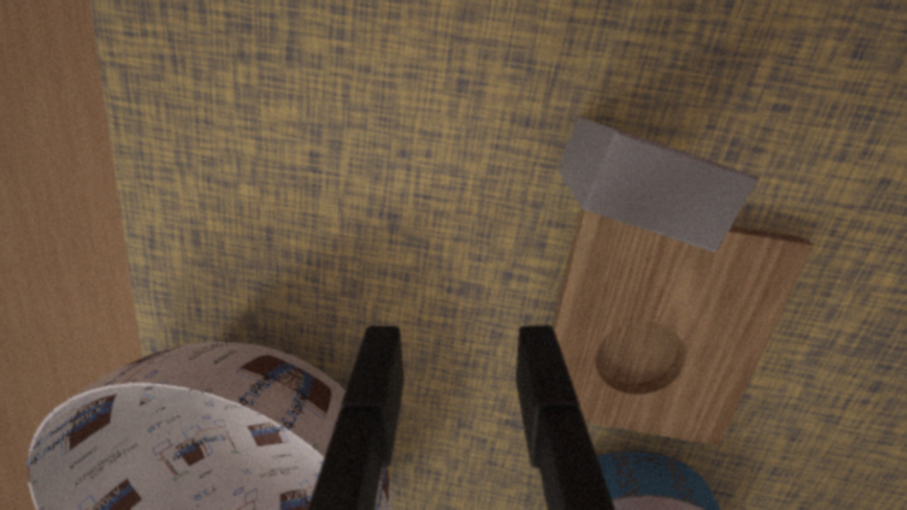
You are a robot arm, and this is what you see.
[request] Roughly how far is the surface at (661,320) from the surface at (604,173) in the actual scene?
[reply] About 10.0 centimeters.
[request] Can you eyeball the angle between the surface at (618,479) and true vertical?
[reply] About 0 deg.
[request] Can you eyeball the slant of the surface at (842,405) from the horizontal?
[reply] About 0 deg.
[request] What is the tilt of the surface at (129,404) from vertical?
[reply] About 30 deg.
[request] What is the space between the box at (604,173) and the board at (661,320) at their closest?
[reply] About 0.6 centimeters.
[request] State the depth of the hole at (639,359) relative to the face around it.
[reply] About 0.8 centimeters.
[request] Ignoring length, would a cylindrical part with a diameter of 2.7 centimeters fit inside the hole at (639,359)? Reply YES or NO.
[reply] YES.
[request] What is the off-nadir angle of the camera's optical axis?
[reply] About 22 deg.
